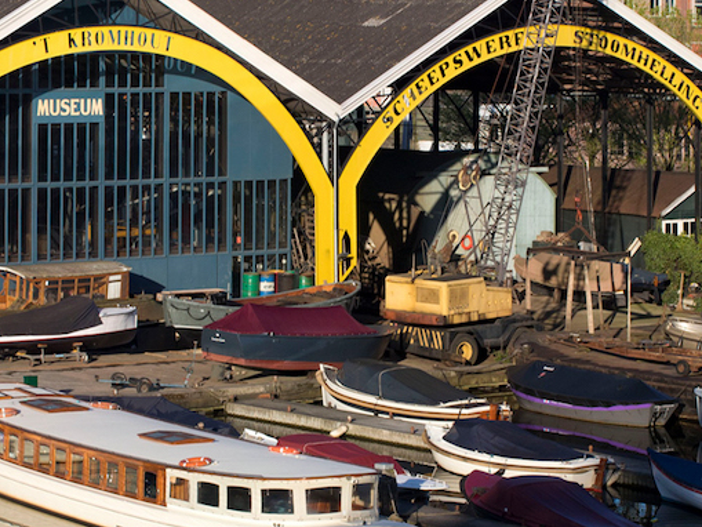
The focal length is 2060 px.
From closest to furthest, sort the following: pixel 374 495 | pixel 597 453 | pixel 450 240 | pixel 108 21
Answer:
pixel 374 495, pixel 597 453, pixel 108 21, pixel 450 240

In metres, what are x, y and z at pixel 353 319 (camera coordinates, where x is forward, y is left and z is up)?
(49.50, -0.06, -1.33)

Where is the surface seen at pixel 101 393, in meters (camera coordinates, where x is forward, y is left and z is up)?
(43.18, 5.24, -2.75)

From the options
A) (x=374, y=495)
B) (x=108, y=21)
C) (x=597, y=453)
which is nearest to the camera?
(x=374, y=495)

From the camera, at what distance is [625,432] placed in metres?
45.5

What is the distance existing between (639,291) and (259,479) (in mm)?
29544

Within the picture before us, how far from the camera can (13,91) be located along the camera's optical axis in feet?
161

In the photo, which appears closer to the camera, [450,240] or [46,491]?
[46,491]

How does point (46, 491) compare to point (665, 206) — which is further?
point (665, 206)

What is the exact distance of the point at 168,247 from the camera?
52888 millimetres

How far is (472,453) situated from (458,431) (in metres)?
0.97

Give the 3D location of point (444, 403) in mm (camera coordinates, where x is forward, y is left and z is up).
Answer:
(43573, -1944, -2926)

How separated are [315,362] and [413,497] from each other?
31.5 feet

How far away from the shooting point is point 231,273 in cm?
5417

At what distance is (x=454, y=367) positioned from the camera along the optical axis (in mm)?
50367

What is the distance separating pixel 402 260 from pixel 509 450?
2343 centimetres

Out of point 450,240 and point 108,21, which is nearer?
point 108,21

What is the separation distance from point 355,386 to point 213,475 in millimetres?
11130

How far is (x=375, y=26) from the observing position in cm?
5877

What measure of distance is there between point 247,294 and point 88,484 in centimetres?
1859

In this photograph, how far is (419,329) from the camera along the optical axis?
52.0 metres

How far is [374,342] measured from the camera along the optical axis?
47.9 m

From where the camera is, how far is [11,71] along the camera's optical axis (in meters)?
48.4
